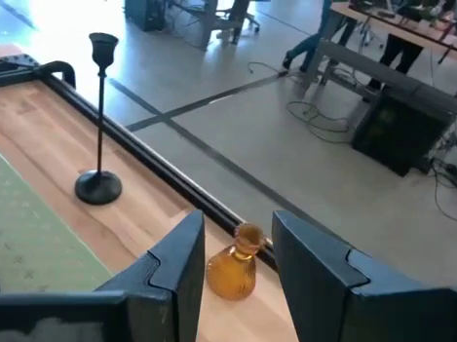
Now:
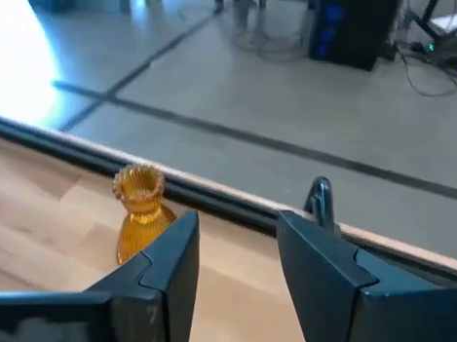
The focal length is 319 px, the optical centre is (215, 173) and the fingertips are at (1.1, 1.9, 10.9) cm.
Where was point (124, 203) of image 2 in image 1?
[236, 241]
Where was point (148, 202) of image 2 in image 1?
[250, 249]
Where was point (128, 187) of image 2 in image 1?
[242, 234]
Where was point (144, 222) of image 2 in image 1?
[241, 259]
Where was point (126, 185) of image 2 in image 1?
[242, 233]
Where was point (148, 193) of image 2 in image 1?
[252, 244]
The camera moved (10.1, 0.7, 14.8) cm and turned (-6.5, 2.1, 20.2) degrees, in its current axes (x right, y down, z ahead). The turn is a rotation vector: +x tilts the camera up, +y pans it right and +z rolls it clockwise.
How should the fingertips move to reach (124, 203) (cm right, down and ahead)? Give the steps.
In image 1: (236, 241)
Lens distortion: small
With the camera's turn undone = (236, 241) rotated by (6.5, -2.1, -20.2) degrees = (240, 195)
Parallax in x = 240 - 124 = 116 px
Pixels from centre = 240 - 215 = 25 px
Depth = (focal length * move right - pixels from centre * move ahead) / parallax = (319 * 10.1 - 25 * 14.8) / 116 = (3221.9 - 370) / 116 = 2851.9 / 116 = 24.6 cm
Right of the camera = (x - centre x) * depth / focal length = (124 - 215) * 24.6 / 319 = -7.0 cm
Down from the camera = (y - centre y) * depth / focal length = (203 - 173) * 24.6 / 319 = 2.3 cm
Offset = (right, down, depth) - fingertips = (-7.0, 2.3, 24.6) - (1.1, 1.9, 10.9) = (-8.1, 0.4, 13.7) cm
Between the fingers? no
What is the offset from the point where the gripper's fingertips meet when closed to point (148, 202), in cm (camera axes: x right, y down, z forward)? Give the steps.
In image 1: (250, 249)
Lens distortion: small
With the camera's turn undone = (250, 249) rotated by (6.5, -2.1, -20.2) degrees = (255, 198)
Parallax in x = 255 - 148 = 107 px
Pixels from centre = 255 - 215 = 40 px
Depth = (focal length * move right - pixels from centre * move ahead) / parallax = (319 * 10.1 - 40 * 14.8) / 107 = (3221.9 - 592) / 107 = 2629.9 / 107 = 24.6 cm
Right of the camera = (x - centre x) * depth / focal length = (148 - 215) * 24.6 / 319 = -5.2 cm
Down from the camera = (y - centre y) * depth / focal length = (202 - 173) * 24.6 / 319 = 2.2 cm
Offset = (right, down, depth) - fingertips = (-5.2, 2.2, 24.6) - (1.1, 1.9, 10.9) = (-6.3, 0.3, 13.7) cm
Between the fingers? no
